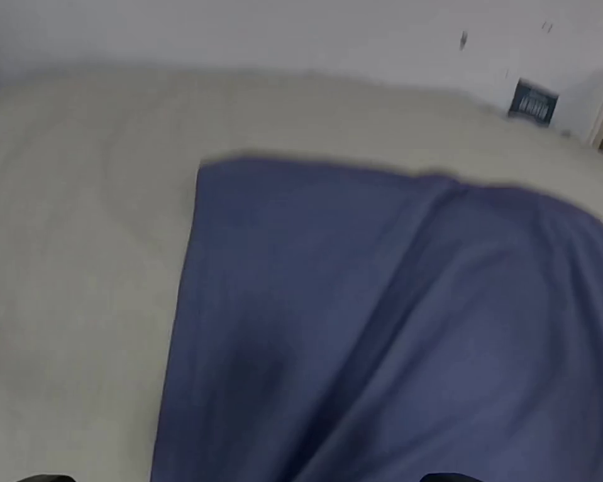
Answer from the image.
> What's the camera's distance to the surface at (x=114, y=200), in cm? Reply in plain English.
It's 35.5 cm away.
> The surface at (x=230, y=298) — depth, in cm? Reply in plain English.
Roughly 27.6 cm.
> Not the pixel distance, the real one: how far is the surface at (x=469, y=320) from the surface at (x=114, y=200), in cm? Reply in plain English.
Around 37.9 cm, point to point.
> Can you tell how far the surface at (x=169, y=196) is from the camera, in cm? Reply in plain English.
That's 36.8 cm.
